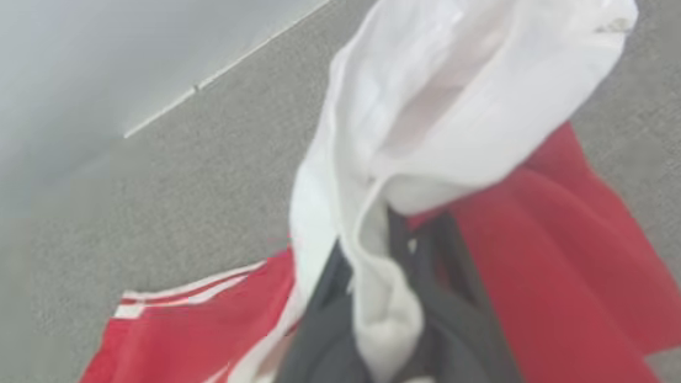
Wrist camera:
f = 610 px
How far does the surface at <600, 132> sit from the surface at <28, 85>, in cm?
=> 47.0 cm
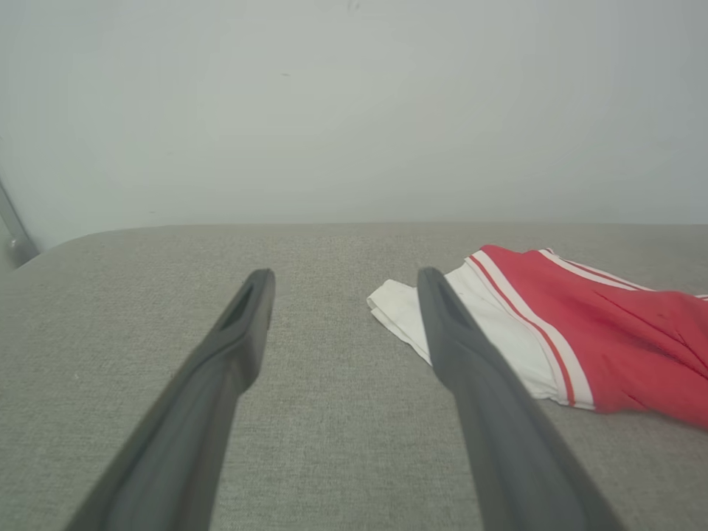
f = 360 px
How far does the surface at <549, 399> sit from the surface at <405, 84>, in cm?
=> 49.2 cm
